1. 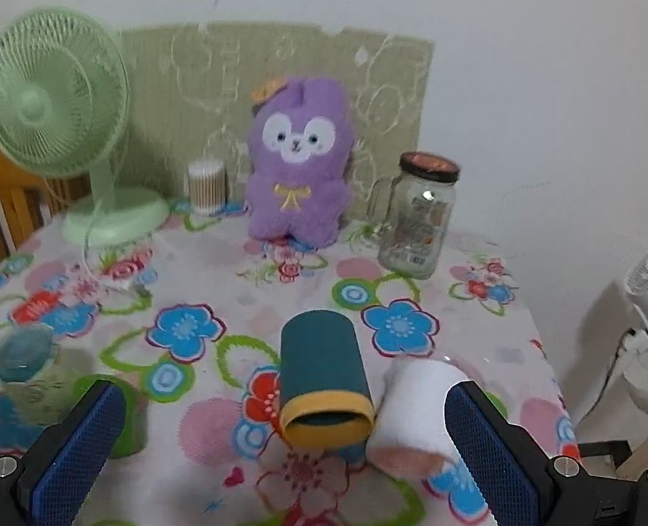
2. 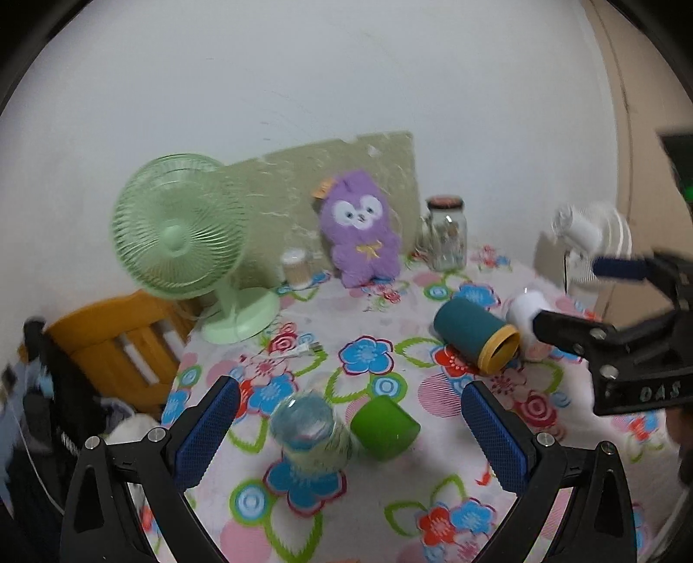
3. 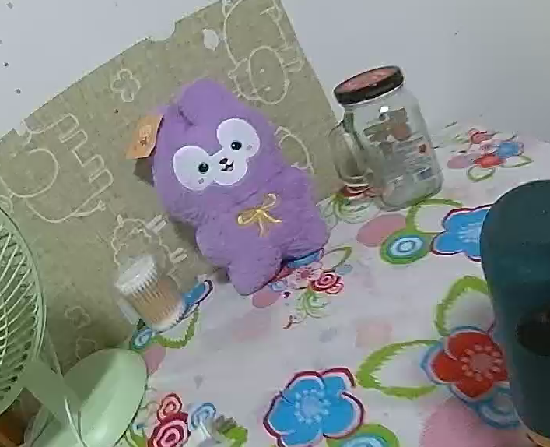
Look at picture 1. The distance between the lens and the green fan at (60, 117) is 12.8 in.
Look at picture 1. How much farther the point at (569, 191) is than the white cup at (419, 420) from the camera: 12.2 in.
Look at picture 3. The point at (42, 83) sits 18.7 in from the camera.
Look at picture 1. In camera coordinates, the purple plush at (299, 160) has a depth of 18.2 in.
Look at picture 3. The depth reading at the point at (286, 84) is 22.8 in.
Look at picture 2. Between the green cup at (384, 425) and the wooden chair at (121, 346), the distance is 29.8 in.
